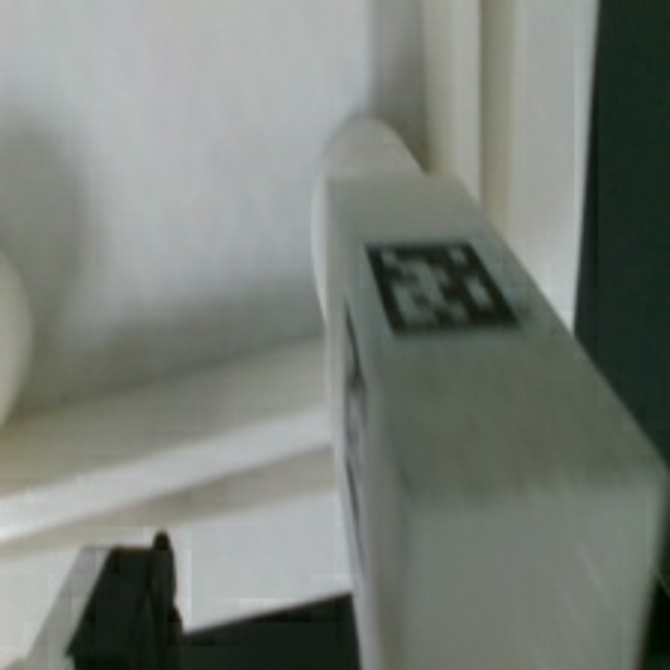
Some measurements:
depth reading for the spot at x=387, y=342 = 7.2cm
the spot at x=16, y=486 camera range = 12.5cm
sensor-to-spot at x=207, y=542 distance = 13.1cm
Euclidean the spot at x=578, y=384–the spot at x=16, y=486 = 13.4cm
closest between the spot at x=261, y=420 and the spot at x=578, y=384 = the spot at x=578, y=384
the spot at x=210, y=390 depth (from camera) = 14.0cm
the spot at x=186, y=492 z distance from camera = 12.9cm
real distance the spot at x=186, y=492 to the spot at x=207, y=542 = 1.0cm
